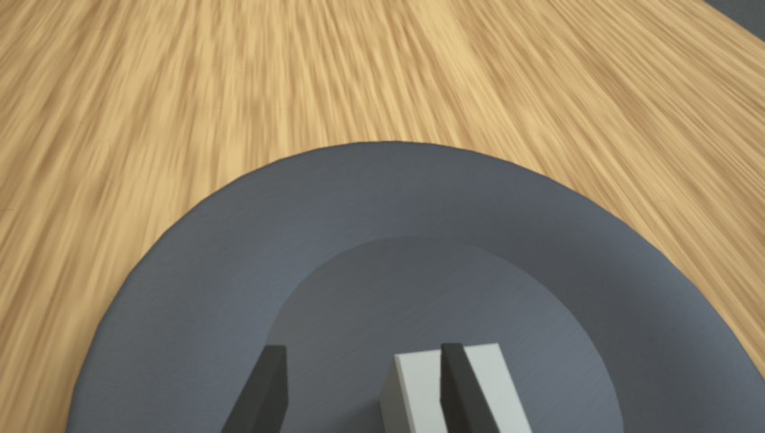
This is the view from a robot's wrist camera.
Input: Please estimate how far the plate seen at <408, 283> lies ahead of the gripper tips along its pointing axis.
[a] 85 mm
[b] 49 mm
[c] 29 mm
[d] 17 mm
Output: a
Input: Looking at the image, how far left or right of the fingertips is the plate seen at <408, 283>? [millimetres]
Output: Right 17 mm.
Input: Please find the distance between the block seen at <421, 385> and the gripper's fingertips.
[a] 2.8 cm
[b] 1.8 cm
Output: a
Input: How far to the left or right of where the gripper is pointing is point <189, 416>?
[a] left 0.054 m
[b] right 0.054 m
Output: a
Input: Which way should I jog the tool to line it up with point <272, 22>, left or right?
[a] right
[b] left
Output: b
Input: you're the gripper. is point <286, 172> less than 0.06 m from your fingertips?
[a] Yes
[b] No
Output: b
